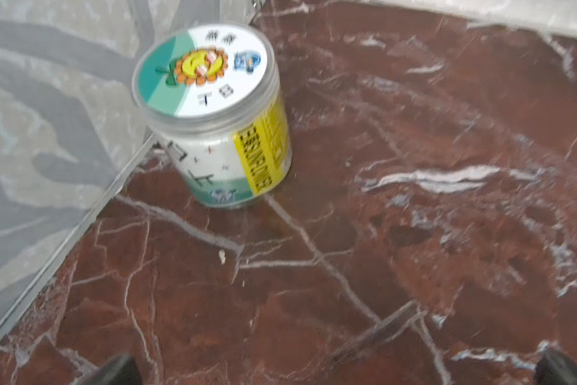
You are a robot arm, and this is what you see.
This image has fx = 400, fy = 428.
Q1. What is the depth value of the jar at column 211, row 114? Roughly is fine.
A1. Depth: 8 inches.

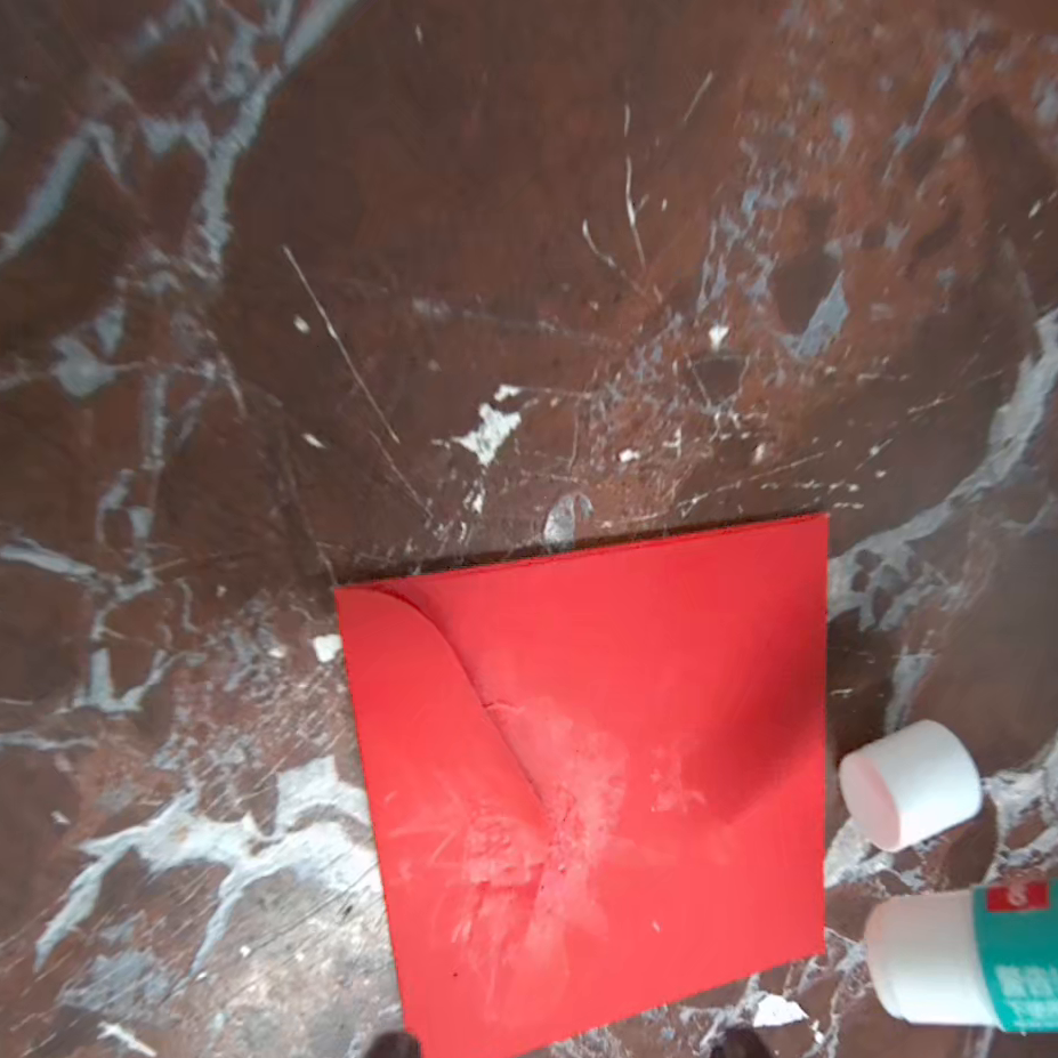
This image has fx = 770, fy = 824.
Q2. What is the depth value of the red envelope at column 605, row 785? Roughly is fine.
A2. Depth: 7 inches.

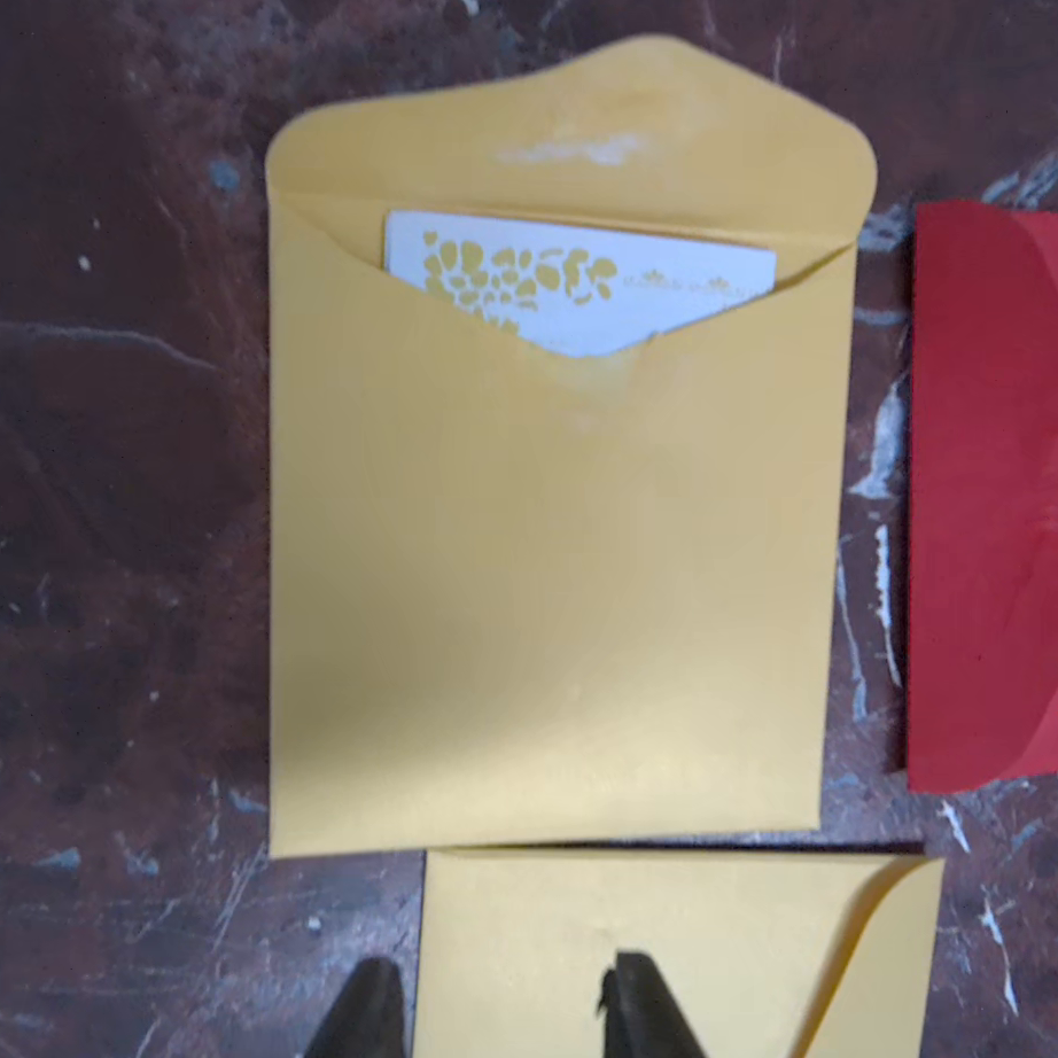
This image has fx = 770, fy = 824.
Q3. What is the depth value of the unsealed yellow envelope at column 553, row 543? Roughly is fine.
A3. Depth: 6 inches.

